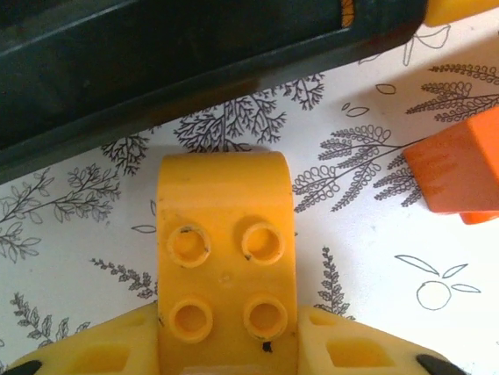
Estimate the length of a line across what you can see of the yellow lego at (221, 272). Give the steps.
True size ≈ 3.1 cm
Endpoints: (158, 275), (295, 269)
Size in the image = √((295 - 158)² + (275 - 269)²) = 137 px
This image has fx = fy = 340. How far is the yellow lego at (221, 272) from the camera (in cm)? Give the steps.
Distance = focal length · true size / size in the image = 340 · 3.1 / 137 = 7.7 cm
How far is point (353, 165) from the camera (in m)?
0.096
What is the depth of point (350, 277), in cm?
9.4
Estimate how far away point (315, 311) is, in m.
0.084
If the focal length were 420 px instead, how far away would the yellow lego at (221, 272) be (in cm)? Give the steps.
Distance = focal length · true size / size in the image = 420 · 3.1 / 137 = 9.5 cm
